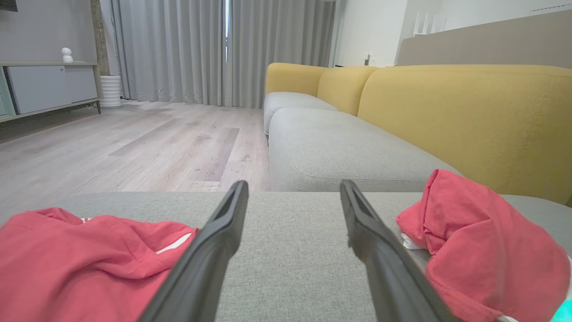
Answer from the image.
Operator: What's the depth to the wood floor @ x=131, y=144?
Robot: 1624 mm
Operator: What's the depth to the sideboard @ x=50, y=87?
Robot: 1735 mm
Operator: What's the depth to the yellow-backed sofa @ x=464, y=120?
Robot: 757 mm
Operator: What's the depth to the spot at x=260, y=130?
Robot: 2297 mm
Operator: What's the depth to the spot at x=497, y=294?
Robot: 186 mm
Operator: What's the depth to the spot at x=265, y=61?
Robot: 3321 mm
